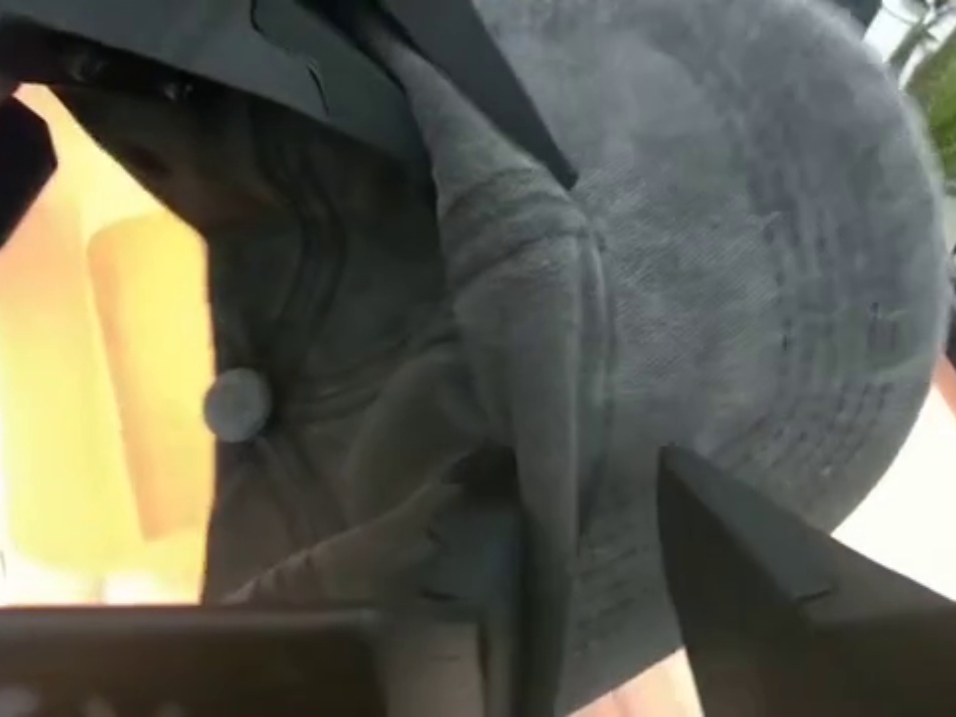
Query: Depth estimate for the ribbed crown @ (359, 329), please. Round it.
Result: ~12 centimetres
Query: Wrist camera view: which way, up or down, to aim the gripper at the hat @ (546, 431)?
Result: up
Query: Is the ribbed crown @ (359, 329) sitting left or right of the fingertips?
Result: left
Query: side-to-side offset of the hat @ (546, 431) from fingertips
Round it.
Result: 1 centimetre to the left
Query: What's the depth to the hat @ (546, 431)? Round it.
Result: ~9 centimetres
